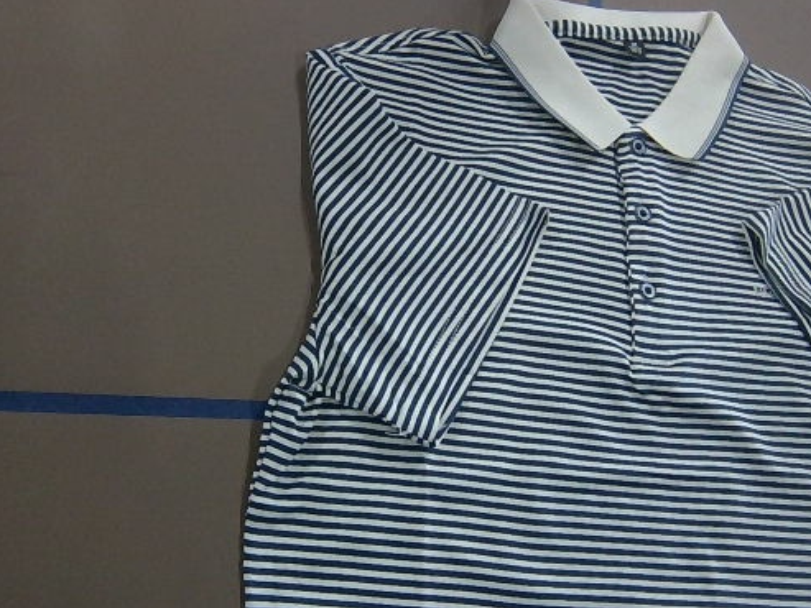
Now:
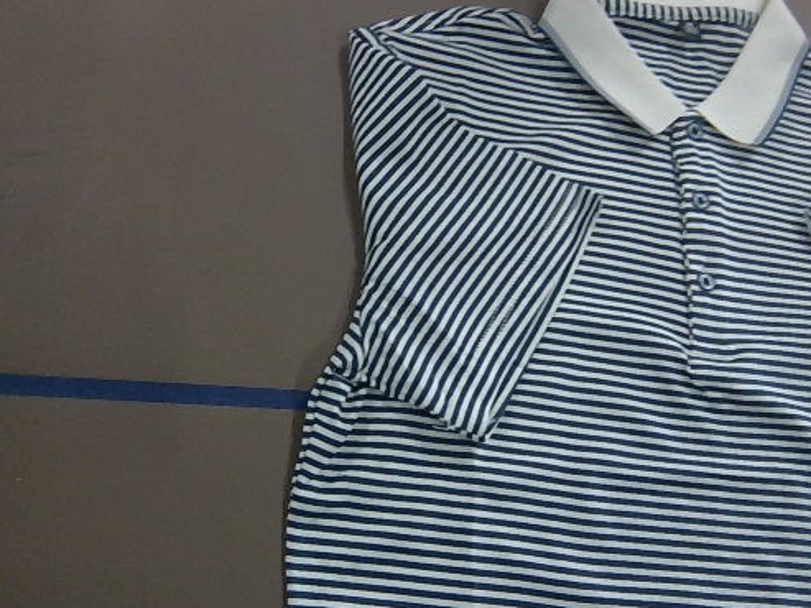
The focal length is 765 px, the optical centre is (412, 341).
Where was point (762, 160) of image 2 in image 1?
[702, 173]
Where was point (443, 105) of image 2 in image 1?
[397, 124]
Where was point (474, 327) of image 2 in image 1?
[426, 338]
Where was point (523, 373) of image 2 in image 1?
[473, 381]
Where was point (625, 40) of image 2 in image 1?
[572, 60]
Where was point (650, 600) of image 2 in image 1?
[593, 595]
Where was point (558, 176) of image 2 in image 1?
[507, 191]
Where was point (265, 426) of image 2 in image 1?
[223, 436]
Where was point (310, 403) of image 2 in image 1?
[267, 413]
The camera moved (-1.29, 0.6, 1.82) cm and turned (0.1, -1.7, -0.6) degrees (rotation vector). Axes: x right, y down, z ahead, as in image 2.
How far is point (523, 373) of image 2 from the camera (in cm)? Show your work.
Match in image 1: (473, 381)
Lens distortion: small
Corrected for the turn = (473, 381) rotated by (-0.1, 1.7, 0.6) degrees = (495, 383)
Disparity in x = 495 - 523 = -28 px
Pixels from centre = 495 - 412 = 83 px
Depth = (focal length * move right - pixels from centre * move ahead) / disparity = (765 * (-1.29) - 83 * 1.82) / (-28) = (-986.85 - 151.06) / (-28) = -1137.91 / (-28) = 40.6 cm
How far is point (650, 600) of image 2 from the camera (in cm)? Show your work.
Match in image 1: (593, 595)
Lens distortion: small
Corrected for the turn = (593, 595) rotated by (-0.1, 1.7, 0.6) degrees = (615, 600)
Disparity in x = 615 - 650 = -35 px
Pixels from centre = 615 - 412 = 203 px
Depth = (focal length * move right - pixels from centre * move ahead) / disparity = (765 * (-1.29) - 203 * 1.82) / (-35) = (-986.85 - 369.46) / (-35) = -1356.31 / (-35) = 38.8 cm
